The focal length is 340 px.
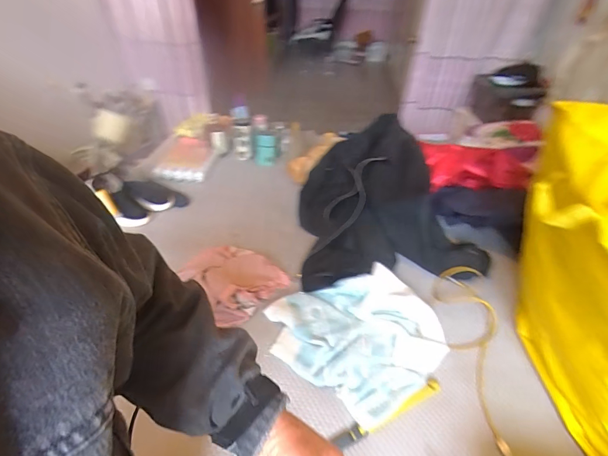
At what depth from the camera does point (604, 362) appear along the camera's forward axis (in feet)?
1.92

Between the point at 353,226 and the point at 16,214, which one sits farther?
the point at 353,226

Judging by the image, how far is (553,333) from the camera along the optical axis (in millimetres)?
732

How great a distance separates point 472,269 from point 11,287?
1.08 m

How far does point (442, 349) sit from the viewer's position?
827mm

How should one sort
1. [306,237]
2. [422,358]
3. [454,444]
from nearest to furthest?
[454,444] < [422,358] < [306,237]

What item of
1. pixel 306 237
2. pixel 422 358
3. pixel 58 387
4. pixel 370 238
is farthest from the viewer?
pixel 306 237

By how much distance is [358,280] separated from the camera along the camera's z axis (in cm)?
95.0

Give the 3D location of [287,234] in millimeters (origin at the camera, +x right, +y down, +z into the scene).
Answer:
(-62, 23, 1248)

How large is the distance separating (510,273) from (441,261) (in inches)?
7.28

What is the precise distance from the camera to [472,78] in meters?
2.15

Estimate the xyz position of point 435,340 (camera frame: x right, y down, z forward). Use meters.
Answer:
(0.331, 0.284, 0.846)

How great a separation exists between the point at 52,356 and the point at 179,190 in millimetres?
1417

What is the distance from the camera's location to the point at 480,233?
1230 mm

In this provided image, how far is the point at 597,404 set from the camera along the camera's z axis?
61.6 cm

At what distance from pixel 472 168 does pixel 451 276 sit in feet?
1.25

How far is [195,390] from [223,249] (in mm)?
823

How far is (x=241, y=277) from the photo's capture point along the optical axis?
95.0 centimetres

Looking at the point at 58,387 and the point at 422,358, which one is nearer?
the point at 58,387

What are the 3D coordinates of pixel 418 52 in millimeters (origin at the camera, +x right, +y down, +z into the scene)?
(715, -1093, 2087)

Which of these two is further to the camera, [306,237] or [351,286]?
[306,237]

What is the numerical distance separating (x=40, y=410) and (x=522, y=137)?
5.945 ft

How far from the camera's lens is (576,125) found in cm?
63.8
